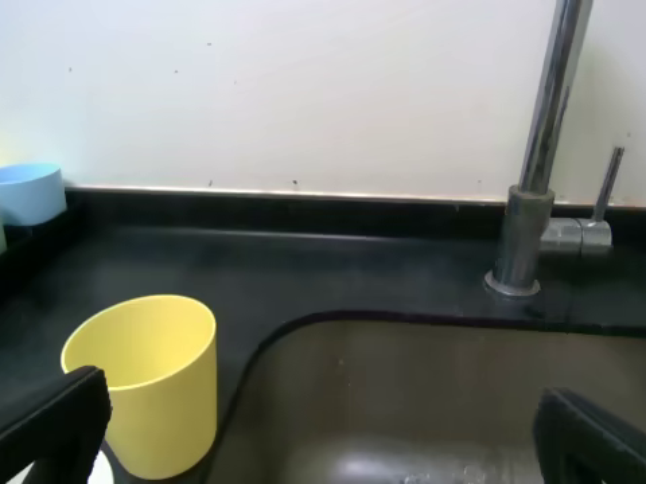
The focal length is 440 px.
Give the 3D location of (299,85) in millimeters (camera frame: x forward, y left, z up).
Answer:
(455, 24, 161)

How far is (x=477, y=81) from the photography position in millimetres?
436

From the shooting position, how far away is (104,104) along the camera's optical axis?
484 millimetres

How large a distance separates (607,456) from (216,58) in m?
0.467

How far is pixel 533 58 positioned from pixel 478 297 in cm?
23.6

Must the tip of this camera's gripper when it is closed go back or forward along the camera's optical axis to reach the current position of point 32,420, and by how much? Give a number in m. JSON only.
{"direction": "back", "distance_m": 0.023}

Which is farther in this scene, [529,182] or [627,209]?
[627,209]

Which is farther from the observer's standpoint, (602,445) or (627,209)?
(627,209)

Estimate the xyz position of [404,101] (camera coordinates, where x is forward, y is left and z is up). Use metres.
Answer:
(0.452, -0.083, 0.143)

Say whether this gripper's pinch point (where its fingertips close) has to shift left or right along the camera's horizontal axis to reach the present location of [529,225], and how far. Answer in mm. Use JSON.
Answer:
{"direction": "right", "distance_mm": 174}

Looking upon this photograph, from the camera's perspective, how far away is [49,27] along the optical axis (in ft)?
1.491

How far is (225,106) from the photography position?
1.549ft

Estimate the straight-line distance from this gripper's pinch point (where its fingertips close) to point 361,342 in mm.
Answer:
292

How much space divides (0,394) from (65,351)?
0.135 meters

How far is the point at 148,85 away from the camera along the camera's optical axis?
0.470 metres

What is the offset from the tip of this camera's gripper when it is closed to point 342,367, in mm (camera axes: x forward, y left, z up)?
(285, -17, -74)

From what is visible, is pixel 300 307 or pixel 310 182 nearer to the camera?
pixel 300 307

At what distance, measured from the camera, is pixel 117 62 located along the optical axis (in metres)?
0.463

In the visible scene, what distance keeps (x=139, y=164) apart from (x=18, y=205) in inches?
5.09

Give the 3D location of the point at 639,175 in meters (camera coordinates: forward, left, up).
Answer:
(0.460, -0.332, 0.070)

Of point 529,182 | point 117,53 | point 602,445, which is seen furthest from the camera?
point 117,53

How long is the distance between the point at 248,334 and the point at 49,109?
361 millimetres

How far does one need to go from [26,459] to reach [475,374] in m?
0.364

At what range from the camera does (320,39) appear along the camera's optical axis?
43.4 centimetres

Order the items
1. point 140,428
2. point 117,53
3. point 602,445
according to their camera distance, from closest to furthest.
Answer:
point 602,445 < point 140,428 < point 117,53

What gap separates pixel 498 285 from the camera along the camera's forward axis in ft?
1.335

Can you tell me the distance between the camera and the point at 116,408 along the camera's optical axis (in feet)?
0.690
